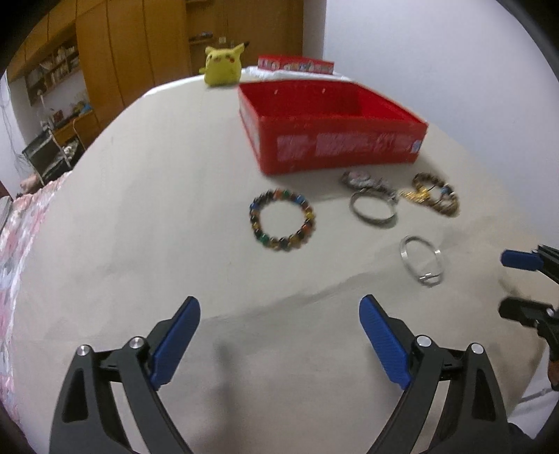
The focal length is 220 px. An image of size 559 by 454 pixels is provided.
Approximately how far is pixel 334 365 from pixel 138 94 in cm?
238.3

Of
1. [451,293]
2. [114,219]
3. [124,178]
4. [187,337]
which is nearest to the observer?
[187,337]

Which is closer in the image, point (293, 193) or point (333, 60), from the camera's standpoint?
point (293, 193)

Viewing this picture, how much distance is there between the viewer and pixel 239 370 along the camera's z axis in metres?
0.114

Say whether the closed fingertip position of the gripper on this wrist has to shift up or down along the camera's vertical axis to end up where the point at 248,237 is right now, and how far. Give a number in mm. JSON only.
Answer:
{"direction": "up", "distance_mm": 35}

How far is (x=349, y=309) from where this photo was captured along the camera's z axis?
5.51 inches

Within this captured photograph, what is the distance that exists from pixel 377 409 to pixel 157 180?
319mm

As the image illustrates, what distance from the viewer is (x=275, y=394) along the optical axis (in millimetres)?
105

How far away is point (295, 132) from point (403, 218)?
14.2 cm

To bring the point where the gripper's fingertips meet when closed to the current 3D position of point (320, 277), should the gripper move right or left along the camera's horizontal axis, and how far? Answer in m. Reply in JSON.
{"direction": "right", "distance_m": 0.031}

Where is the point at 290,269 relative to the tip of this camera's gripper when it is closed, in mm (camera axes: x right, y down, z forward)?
(8, -11, 30)

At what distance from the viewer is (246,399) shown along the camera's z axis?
0.336ft

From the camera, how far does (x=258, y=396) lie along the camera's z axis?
0.104 m

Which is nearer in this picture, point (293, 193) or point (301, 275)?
point (301, 275)

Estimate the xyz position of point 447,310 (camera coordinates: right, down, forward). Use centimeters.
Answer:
(14.2, 6.2, 13.2)

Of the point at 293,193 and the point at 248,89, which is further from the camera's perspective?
the point at 248,89

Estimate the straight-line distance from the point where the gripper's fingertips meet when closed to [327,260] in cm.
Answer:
5.4

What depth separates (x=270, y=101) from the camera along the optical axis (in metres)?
0.354

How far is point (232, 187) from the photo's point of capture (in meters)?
0.222

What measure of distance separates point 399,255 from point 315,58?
2.598 metres

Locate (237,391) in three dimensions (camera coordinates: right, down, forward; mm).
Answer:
(-26, 94, 106)

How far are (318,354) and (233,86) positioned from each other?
2.406ft

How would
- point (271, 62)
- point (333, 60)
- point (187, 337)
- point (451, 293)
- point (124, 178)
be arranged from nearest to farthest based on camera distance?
point (187, 337)
point (451, 293)
point (124, 178)
point (271, 62)
point (333, 60)

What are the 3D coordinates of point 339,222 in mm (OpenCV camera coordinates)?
(55, -14, 191)

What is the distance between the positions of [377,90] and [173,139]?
5.101ft

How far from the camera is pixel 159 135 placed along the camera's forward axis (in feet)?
1.075

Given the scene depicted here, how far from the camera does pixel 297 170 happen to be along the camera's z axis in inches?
9.35
